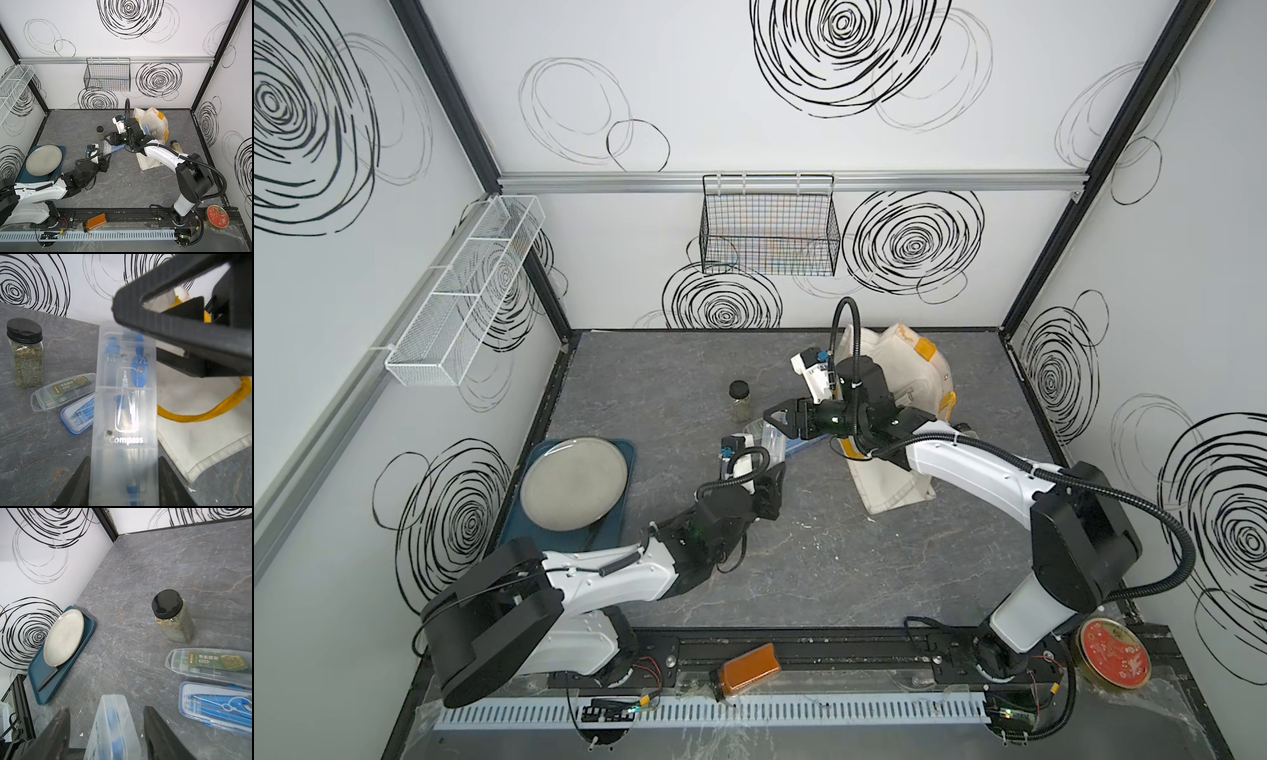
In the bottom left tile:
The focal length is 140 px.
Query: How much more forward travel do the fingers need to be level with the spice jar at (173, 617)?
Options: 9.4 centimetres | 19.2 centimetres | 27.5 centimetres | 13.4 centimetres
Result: 13.4 centimetres
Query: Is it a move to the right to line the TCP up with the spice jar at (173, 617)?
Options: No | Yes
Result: Yes
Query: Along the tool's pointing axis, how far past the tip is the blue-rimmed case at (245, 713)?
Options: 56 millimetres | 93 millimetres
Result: 56 millimetres
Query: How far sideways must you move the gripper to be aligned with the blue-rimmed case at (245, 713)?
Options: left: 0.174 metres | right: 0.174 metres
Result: right: 0.174 metres
